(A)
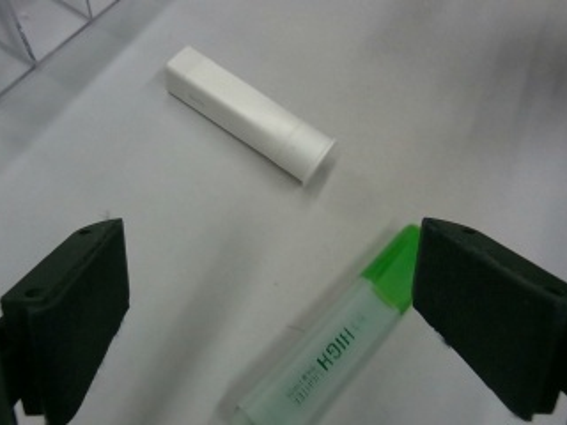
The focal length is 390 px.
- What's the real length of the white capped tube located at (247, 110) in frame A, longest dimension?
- close to 8.8 centimetres
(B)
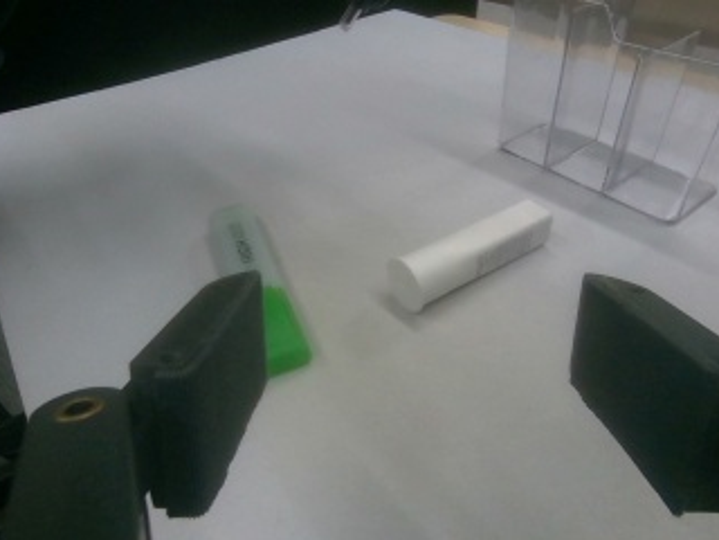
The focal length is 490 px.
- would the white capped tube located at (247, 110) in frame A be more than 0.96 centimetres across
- Yep.
